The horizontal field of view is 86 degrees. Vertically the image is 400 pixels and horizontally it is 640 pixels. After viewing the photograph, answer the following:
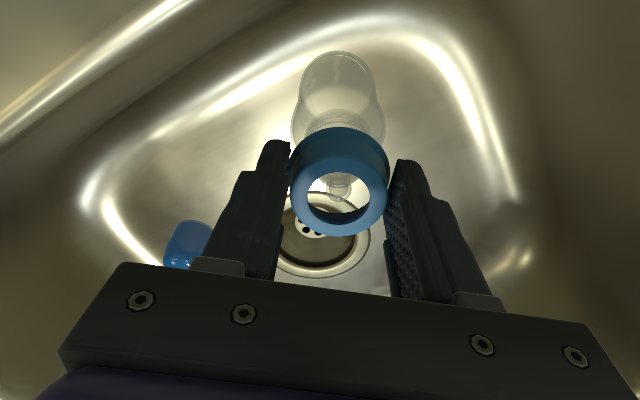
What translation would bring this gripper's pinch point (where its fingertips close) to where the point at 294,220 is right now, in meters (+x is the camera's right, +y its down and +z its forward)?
(-0.036, 0.032, 0.219)

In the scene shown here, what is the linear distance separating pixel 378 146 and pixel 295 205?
4.3 cm

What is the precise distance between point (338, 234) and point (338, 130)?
4.5 centimetres

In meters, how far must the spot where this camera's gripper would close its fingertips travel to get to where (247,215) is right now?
0.06

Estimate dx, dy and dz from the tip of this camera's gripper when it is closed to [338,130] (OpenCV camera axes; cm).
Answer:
(-0.1, -1.9, -1.0)

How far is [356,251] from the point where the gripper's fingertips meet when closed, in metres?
0.22

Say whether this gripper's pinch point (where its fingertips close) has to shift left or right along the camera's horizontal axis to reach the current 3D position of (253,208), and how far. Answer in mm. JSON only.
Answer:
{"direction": "left", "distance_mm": 28}

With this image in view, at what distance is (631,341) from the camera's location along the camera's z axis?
0.757ft

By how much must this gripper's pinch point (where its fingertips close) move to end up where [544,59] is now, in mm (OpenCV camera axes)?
(112, -65, 31)

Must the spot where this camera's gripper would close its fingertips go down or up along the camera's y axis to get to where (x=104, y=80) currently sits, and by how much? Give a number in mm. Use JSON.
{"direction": "up", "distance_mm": 34}

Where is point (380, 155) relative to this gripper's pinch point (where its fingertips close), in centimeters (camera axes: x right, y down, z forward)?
(1.7, -0.9, -0.6)

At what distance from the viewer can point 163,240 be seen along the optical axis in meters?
0.36

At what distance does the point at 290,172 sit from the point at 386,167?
0.04 metres

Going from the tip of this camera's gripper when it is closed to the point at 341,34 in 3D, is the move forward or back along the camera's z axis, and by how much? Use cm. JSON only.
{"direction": "forward", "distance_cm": 8.8}

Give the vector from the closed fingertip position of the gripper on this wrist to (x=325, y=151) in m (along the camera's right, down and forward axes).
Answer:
(-0.006, -0.009, -0.020)

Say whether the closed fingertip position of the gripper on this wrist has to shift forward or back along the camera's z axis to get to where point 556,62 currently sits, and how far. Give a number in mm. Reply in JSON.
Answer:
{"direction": "forward", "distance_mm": 22}

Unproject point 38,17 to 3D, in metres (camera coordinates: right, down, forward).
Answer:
(-0.088, -0.057, 0.107)

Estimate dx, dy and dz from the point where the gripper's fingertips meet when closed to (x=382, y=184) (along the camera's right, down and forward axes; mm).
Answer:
(16, 4, -18)

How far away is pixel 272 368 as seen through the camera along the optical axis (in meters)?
0.05

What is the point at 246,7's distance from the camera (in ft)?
0.46
